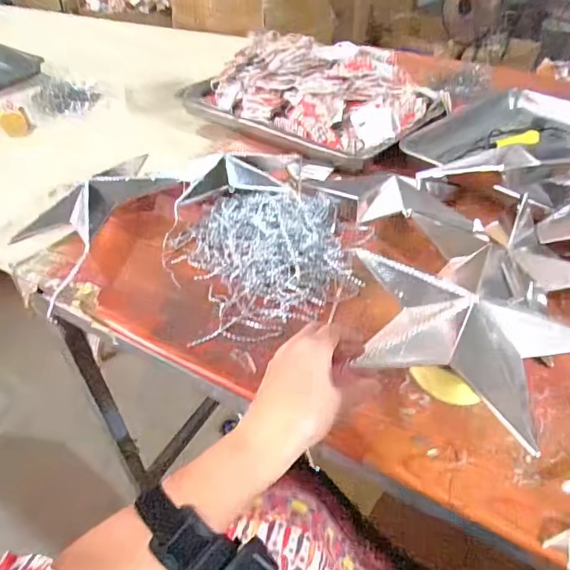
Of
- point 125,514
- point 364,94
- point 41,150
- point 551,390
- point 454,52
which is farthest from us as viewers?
point 454,52

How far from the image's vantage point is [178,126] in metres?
1.120

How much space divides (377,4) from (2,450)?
2.605 metres

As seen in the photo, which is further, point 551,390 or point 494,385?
point 551,390

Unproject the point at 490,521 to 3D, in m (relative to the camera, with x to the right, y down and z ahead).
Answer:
(0.170, 0.196, 0.373)

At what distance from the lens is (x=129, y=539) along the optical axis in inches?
11.98

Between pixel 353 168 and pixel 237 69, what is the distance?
348 millimetres

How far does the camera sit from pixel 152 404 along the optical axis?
1.113m

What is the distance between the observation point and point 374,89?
32.74 inches

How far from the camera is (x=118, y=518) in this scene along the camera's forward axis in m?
0.311

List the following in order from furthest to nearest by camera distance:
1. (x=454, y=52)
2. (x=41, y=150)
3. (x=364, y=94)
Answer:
(x=454, y=52)
(x=41, y=150)
(x=364, y=94)

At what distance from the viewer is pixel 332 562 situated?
54.9 centimetres

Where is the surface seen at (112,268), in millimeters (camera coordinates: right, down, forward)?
(-229, -22, 599)

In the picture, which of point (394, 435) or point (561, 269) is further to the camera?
point (561, 269)

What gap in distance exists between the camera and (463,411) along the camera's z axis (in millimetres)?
445

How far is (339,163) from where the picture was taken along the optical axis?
81.6 cm

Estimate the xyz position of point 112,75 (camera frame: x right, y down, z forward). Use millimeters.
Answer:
(-455, -553, 1190)

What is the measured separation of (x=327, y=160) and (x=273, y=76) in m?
0.201

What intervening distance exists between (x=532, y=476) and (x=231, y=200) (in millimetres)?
502

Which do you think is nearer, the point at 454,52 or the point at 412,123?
the point at 412,123

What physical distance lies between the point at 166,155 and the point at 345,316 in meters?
0.770

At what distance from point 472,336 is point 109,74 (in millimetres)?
1177

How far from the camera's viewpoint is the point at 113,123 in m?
1.108
